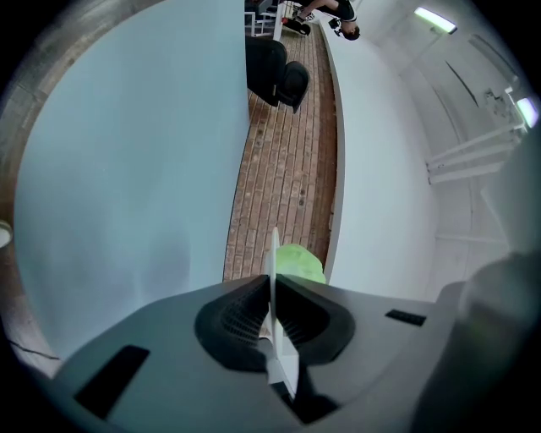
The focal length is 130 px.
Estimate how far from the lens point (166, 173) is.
Approximately 181 mm.
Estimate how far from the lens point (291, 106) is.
Approximately 598 mm.
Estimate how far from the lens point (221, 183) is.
Approximately 490 mm.
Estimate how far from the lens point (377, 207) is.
Approximately 726 mm.
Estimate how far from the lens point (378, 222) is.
Approximately 723 mm.
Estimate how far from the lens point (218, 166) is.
Approximately 422 mm.
